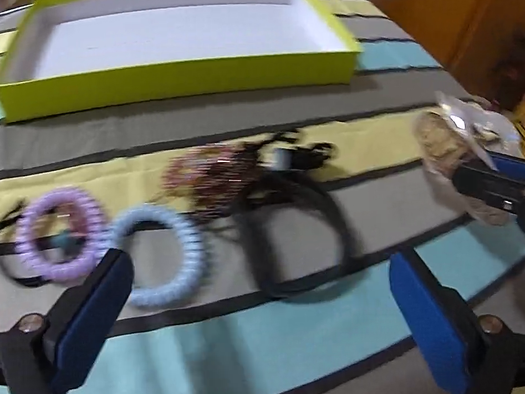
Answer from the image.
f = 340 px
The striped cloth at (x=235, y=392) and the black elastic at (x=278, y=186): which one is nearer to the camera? The striped cloth.
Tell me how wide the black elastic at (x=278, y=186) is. 5.2 cm.
